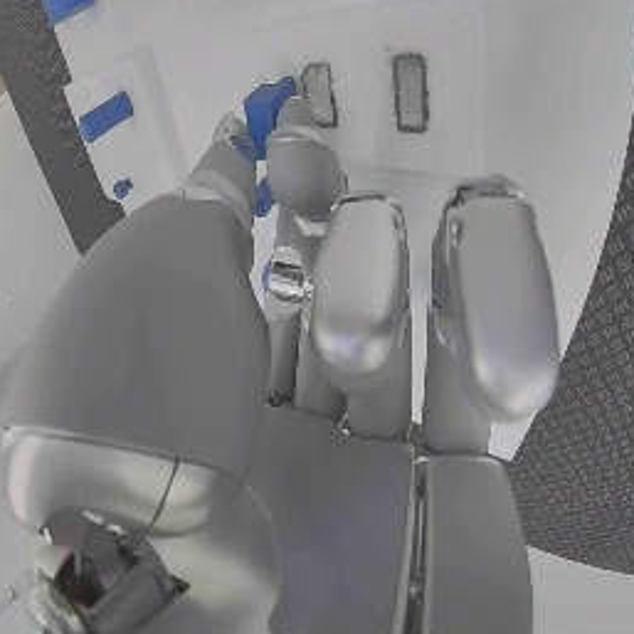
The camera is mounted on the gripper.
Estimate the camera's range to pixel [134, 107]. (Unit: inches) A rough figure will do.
7
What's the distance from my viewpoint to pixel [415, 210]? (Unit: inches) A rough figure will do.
6
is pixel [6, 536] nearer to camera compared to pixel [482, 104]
No.
